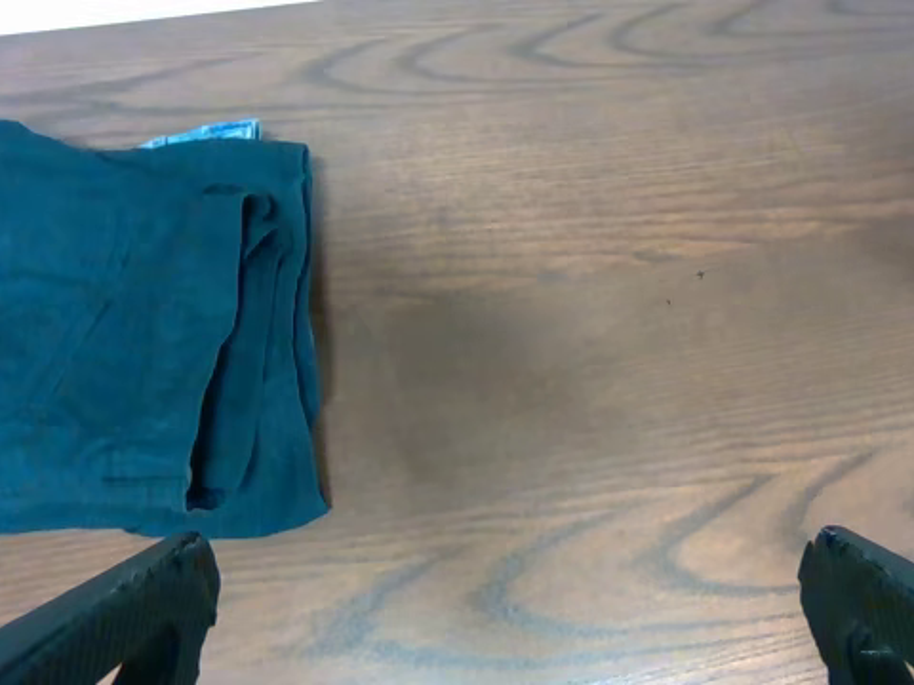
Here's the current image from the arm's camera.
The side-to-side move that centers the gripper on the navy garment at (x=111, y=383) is 23.3 cm to the left.
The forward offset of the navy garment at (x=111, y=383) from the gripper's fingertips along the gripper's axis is 24.0 cm.
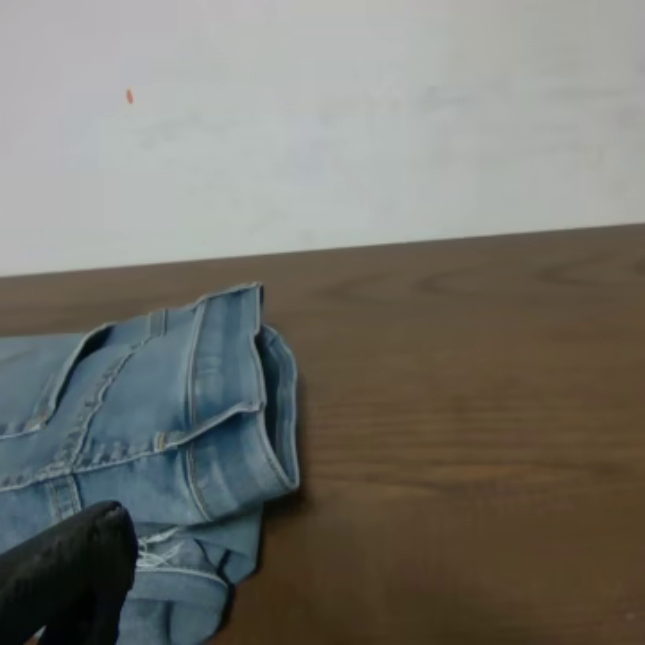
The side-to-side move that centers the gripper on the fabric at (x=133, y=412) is 13.4 cm to the left.
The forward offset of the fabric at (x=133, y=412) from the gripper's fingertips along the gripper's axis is 16.2 cm.
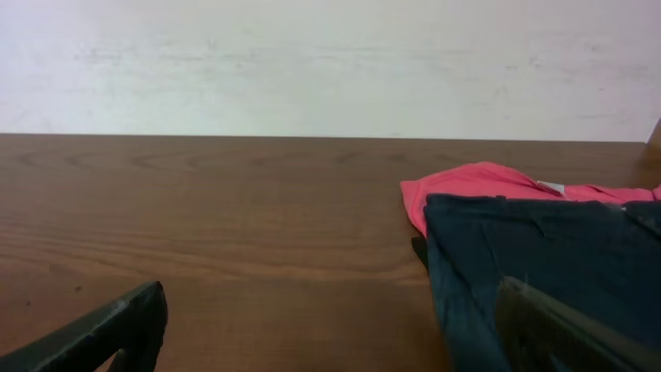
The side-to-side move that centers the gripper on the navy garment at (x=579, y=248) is 24.6 cm to the right.
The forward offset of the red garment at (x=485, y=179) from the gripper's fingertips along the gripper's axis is 35.2 cm.
